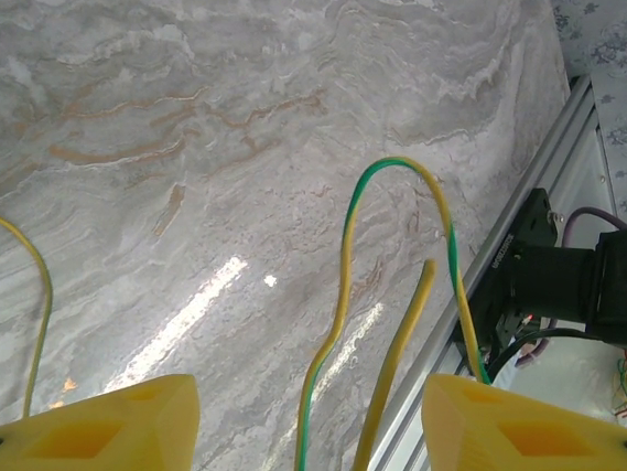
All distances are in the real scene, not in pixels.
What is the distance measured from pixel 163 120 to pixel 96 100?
0.03 metres

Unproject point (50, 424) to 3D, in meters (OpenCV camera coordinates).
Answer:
(-0.042, 0.030, 0.068)

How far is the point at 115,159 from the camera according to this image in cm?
16.7

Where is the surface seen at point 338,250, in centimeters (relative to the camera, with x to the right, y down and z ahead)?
(1.5, 0.9, 25.3)

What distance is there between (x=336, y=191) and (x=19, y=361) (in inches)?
6.70

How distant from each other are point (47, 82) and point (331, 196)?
0.15m

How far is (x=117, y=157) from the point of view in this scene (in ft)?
0.55

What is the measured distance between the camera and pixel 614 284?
1.008 ft

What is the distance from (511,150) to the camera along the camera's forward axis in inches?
15.82

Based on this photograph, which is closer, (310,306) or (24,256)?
(24,256)

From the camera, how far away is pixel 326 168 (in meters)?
0.24

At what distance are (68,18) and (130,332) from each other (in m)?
0.12

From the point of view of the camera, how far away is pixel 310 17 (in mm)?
232

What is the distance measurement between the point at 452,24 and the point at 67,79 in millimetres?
279

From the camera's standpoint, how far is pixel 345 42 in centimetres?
25.1

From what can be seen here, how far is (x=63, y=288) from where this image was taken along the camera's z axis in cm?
15.7

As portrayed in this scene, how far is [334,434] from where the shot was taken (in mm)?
256

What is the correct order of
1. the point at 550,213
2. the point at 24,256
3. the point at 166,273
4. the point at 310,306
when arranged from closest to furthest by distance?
the point at 24,256 → the point at 166,273 → the point at 310,306 → the point at 550,213

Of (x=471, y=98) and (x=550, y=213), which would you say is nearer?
(x=471, y=98)

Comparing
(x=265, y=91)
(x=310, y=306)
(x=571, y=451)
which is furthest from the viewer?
(x=310, y=306)

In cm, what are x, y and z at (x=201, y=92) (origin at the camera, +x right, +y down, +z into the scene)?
(-5.0, -6.4, 19.1)

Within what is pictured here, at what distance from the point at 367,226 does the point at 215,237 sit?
0.347 ft

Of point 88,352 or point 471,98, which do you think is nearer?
point 88,352
